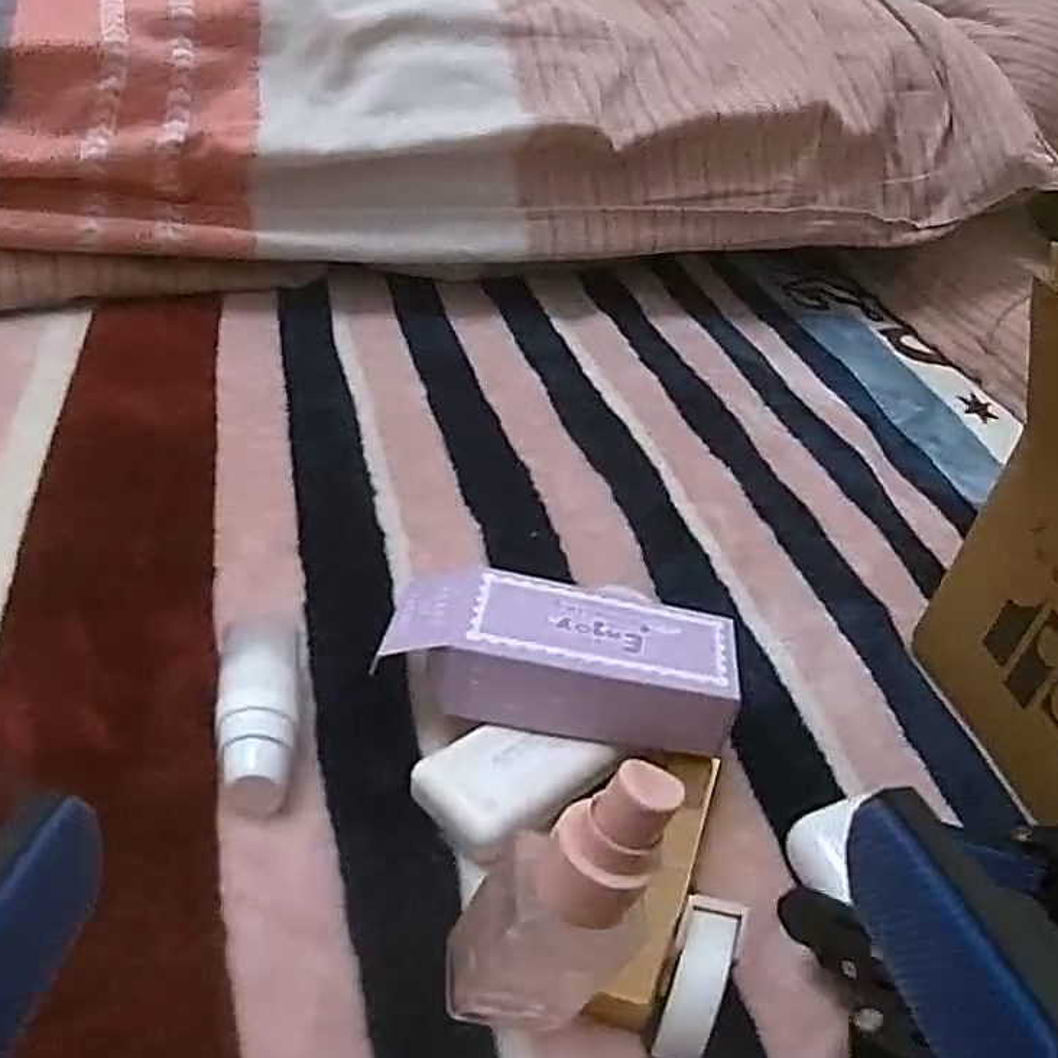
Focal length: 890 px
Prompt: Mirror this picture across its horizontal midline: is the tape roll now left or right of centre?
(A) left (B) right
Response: (B) right

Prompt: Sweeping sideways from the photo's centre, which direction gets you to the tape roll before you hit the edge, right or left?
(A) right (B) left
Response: (A) right

